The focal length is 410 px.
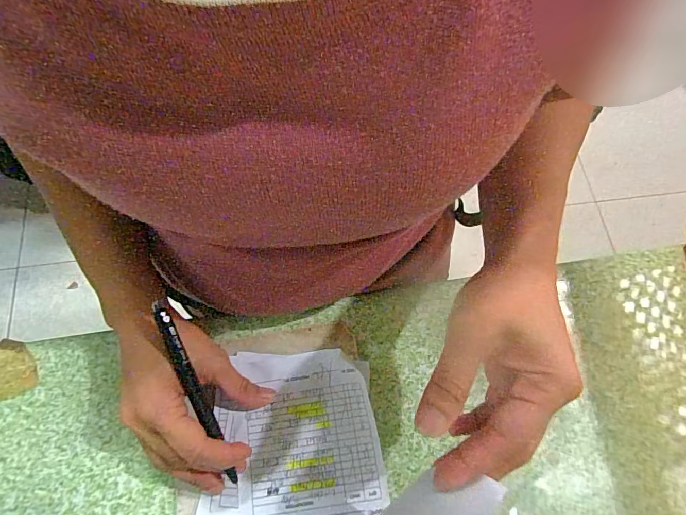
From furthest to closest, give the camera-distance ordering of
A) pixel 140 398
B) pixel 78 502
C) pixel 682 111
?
1. pixel 682 111
2. pixel 78 502
3. pixel 140 398

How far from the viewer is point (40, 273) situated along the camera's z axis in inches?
47.09

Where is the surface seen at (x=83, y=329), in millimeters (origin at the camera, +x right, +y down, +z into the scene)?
(-702, 194, 1098)

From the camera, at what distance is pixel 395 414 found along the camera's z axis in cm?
32.0

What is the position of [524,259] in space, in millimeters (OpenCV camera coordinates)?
(96, 1, 216)

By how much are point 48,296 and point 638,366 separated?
4.492 ft

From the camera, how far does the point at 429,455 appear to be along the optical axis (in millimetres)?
311

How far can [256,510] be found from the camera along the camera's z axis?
0.291 m

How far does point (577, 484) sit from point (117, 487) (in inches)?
13.46

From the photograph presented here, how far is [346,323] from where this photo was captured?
0.344 meters

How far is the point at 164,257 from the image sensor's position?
0.915 ft

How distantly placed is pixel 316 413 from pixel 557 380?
7.15 inches

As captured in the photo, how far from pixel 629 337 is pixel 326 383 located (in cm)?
25.4

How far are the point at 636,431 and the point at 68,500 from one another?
432 millimetres

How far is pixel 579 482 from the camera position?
0.998 ft

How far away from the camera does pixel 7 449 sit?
30.9 centimetres

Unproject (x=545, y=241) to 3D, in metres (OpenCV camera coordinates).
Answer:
(0.112, -0.009, 0.225)

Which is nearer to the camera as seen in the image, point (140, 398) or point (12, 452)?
point (140, 398)

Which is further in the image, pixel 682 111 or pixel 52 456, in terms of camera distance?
pixel 682 111

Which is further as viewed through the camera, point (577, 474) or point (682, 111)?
point (682, 111)

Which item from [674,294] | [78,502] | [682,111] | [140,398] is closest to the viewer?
[140,398]

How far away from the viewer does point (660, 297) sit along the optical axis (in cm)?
35.3

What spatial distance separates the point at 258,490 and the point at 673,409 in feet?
1.078
